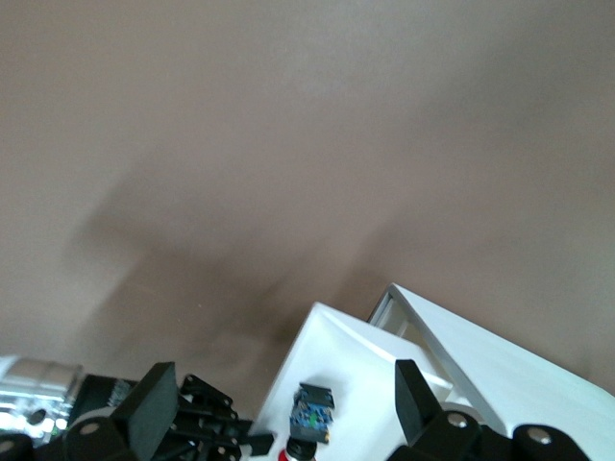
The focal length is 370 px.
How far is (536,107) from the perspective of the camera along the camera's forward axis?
44.7cm

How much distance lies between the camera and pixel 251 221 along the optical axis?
46.4 cm

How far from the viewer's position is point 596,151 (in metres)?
0.46

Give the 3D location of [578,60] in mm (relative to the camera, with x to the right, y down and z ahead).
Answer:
(320, -205, 438)

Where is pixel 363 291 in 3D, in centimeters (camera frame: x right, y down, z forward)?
(7.1, 7.8, 48.9)

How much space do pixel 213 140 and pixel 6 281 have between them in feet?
1.06

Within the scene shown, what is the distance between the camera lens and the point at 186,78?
426 millimetres

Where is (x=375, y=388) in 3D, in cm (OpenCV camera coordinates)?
(6.6, 15.8, 37.4)

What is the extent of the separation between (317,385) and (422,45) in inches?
15.40

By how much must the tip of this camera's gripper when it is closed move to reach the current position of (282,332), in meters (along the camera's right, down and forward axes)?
(-0.025, 0.075, 0.333)

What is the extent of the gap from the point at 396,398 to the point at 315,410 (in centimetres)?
21.7

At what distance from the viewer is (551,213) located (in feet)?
1.56

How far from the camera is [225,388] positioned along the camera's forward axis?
511 mm

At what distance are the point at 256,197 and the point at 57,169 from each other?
0.24 meters

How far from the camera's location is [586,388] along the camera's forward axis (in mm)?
469

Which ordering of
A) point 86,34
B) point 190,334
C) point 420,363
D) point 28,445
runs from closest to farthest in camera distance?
point 28,445
point 420,363
point 86,34
point 190,334

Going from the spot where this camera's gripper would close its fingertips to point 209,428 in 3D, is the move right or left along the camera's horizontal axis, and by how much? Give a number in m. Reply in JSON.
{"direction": "left", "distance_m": 0.073}

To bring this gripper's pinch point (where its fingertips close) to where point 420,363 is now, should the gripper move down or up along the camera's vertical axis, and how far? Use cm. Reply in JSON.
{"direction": "down", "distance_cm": 5.0}

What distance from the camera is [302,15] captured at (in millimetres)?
417

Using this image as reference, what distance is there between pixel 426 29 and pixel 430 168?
0.523ft

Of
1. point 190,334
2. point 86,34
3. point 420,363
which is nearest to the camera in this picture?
point 420,363

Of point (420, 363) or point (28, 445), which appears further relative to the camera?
point (420, 363)

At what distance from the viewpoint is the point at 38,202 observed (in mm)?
449

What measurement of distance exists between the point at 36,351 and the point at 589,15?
0.80 metres

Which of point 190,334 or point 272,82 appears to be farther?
point 190,334

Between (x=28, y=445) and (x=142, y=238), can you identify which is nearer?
(x=28, y=445)

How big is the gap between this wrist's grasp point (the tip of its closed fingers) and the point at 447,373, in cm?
19.5
